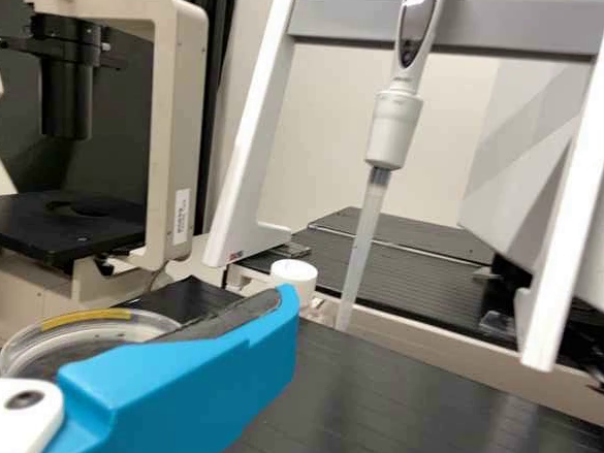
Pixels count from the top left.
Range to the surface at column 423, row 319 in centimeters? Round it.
40

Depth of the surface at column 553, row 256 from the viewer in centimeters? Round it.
31

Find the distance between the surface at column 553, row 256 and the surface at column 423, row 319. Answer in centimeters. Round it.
13

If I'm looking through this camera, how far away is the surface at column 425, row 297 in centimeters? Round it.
45

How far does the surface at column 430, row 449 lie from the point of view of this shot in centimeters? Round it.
23

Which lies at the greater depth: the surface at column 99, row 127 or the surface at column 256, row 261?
surface at column 99, row 127

